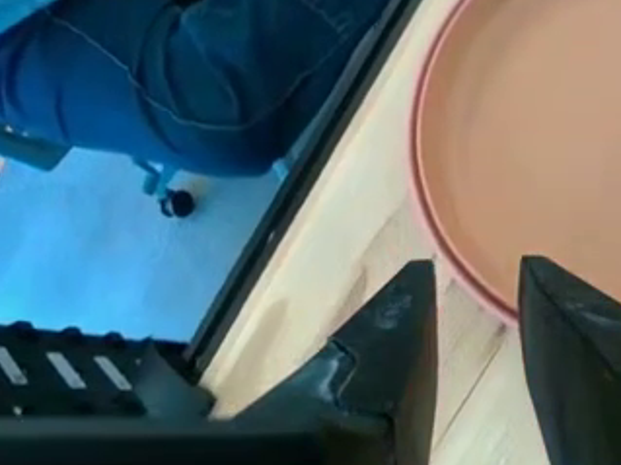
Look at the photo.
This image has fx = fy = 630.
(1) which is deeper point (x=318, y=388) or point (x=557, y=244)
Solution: point (x=557, y=244)
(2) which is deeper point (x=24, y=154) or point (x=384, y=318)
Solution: point (x=24, y=154)
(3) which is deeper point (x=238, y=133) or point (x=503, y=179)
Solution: point (x=238, y=133)
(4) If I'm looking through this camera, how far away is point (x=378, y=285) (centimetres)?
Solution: 30.7
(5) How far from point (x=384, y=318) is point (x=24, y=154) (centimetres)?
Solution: 102.9
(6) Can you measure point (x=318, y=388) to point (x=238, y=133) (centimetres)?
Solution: 65.4
